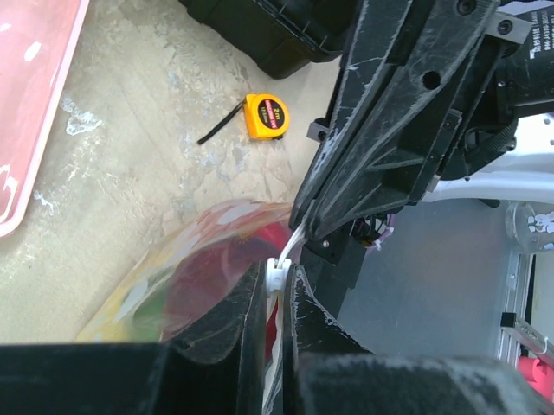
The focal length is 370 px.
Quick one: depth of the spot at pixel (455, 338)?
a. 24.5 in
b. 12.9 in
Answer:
a
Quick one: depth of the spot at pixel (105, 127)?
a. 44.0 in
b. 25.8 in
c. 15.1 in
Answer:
c
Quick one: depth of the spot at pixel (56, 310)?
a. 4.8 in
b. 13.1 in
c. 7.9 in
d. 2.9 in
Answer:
b
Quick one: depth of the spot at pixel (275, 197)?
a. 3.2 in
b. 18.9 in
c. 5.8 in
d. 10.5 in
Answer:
b
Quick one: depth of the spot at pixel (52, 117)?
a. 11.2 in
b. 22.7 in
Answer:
a
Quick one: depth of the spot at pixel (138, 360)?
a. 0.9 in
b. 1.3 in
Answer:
b
